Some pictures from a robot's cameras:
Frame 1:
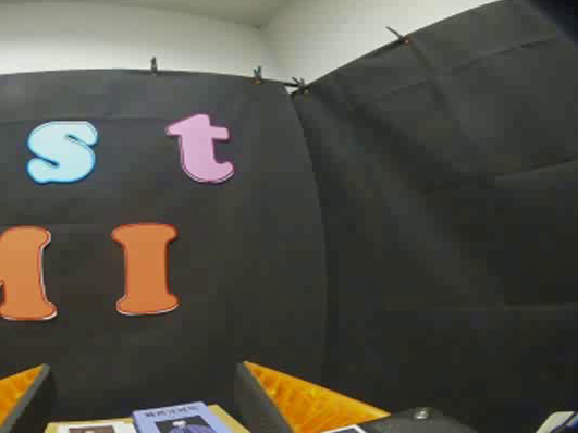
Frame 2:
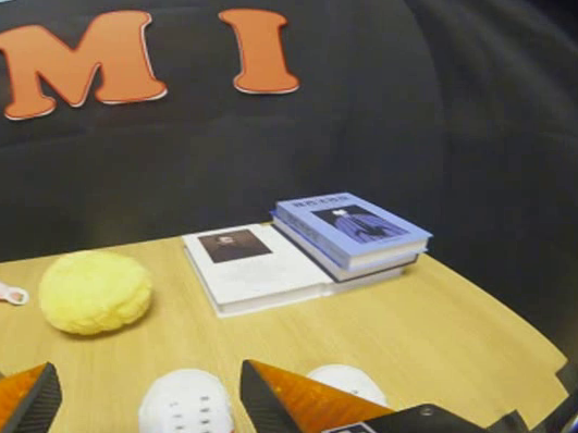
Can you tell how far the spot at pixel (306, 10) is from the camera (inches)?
~29.4 in
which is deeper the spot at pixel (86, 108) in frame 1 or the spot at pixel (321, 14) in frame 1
The spot at pixel (321, 14) in frame 1
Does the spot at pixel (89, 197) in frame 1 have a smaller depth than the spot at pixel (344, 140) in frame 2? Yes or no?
Yes
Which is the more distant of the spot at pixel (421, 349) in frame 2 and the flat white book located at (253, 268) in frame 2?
The flat white book located at (253, 268) in frame 2
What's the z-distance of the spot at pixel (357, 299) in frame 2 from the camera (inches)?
~21.5 in
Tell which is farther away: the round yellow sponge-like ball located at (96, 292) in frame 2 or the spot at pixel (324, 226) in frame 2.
The spot at pixel (324, 226) in frame 2
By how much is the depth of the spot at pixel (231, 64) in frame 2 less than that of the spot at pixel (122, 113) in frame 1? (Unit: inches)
5.1 in
